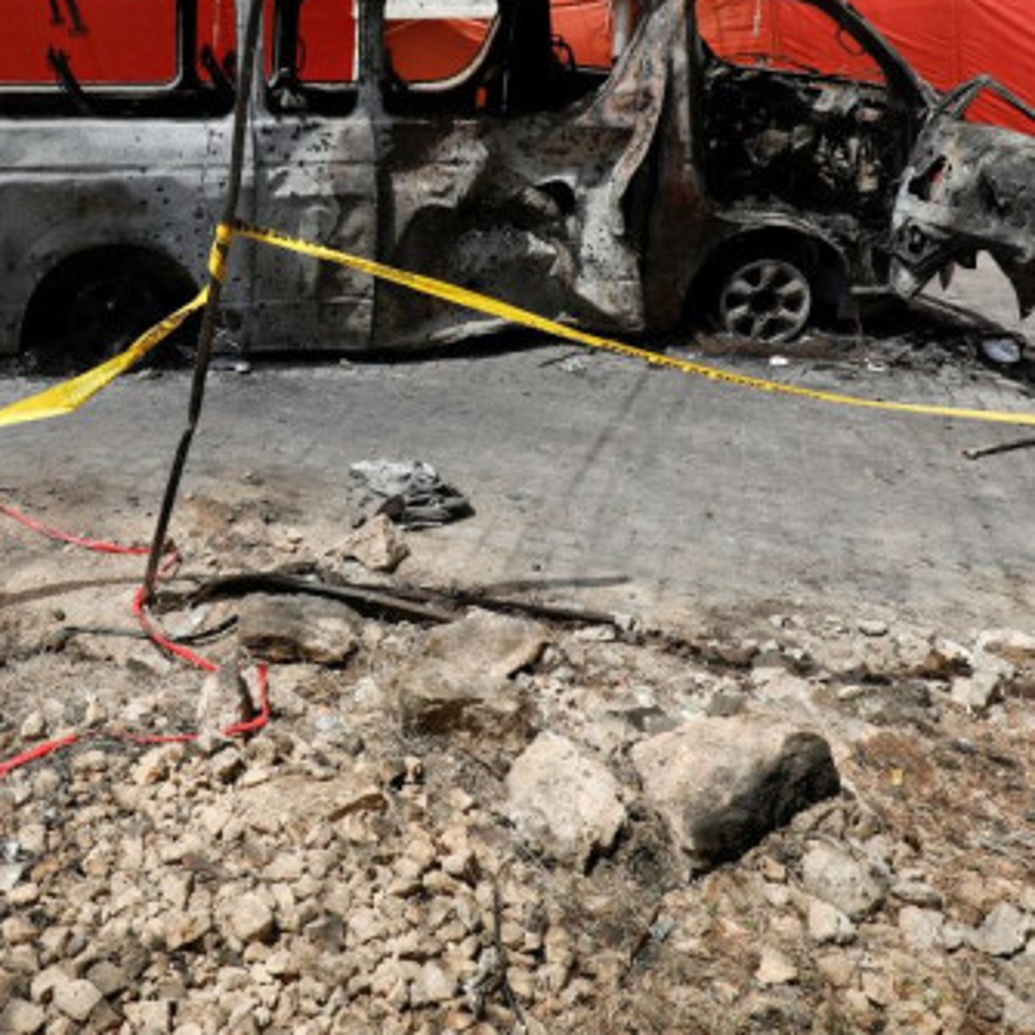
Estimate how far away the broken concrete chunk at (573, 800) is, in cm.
285.9
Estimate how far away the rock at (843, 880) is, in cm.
268.0
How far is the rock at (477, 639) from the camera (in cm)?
352.3
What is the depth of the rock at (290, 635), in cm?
359.3
